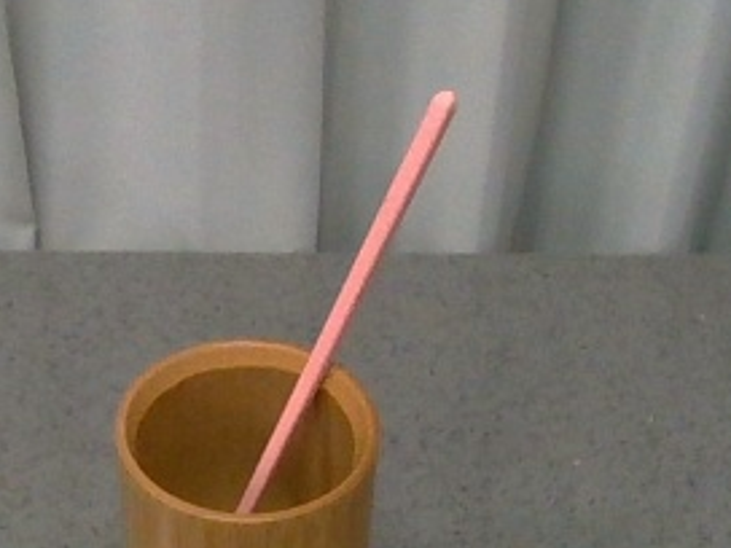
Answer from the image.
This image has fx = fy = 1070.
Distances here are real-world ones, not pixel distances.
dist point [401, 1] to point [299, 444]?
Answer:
31.6 centimeters
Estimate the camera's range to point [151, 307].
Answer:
58.1 centimeters
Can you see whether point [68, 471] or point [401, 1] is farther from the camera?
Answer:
point [401, 1]
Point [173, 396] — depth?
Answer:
34.7 centimeters
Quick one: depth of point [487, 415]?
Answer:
53.4 centimeters
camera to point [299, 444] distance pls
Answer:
36.0 centimeters
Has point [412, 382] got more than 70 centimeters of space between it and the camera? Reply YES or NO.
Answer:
NO
